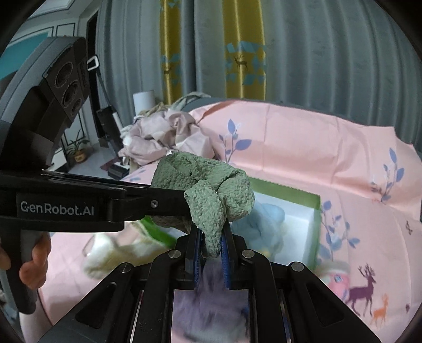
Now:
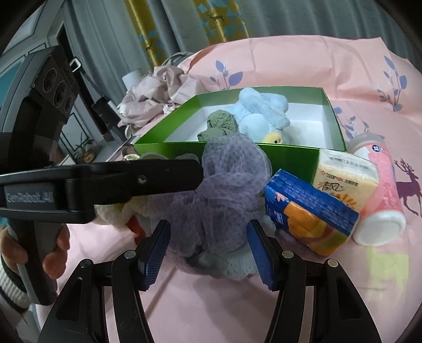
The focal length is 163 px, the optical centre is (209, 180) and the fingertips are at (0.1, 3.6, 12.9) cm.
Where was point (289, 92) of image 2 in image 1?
[290, 192]
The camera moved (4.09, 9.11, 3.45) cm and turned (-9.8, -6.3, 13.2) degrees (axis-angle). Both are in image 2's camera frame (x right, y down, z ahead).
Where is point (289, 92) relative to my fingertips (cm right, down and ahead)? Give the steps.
Match in image 1: (290, 192)
Lens distortion: too large to triangulate
Depth by eye ≈ 23.1 cm
Right of the camera ≈ 14.2 cm
Down from the camera ≈ -15.5 cm
Offset = (right, down, depth) - fingertips = (14.2, -15.5, 23.1) - (0.1, 3.6, 12.9) = (14.1, -19.1, 10.2) cm
Would closing now pinch that exact spot? no
